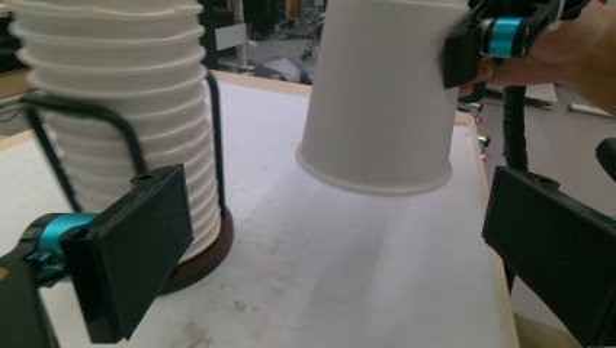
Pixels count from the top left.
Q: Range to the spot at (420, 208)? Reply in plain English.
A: From where the picture was taken, the spot at (420, 208) is about 306 mm away.
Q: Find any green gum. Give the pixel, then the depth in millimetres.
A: This photo doesn't show any green gum.
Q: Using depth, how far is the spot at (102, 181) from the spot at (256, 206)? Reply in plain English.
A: The segment joining the spot at (102, 181) and the spot at (256, 206) has a length of 139 mm.
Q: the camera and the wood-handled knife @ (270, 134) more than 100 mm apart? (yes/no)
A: I can't see the wood-handled knife here.
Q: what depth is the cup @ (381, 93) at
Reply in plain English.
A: In this image, the depth of the cup @ (381, 93) is roughly 142 mm.
